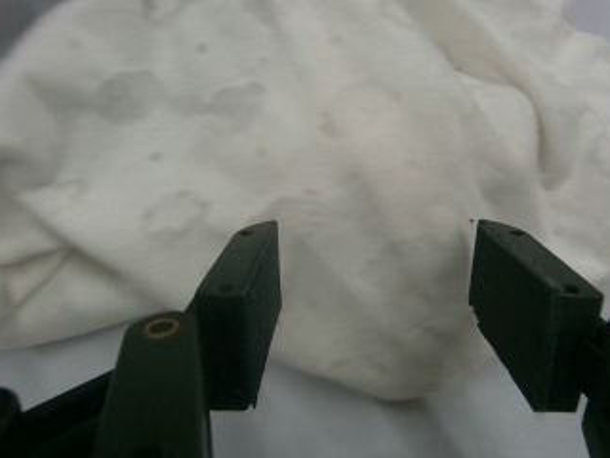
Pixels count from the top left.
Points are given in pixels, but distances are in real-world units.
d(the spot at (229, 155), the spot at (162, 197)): 2.0 centimetres.
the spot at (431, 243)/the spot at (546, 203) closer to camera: The spot at (431, 243).
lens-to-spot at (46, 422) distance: 6.1 centimetres.
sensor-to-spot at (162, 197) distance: 10.8 centimetres.
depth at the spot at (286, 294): 10.3 centimetres.
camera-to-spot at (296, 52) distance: 11.1 centimetres.
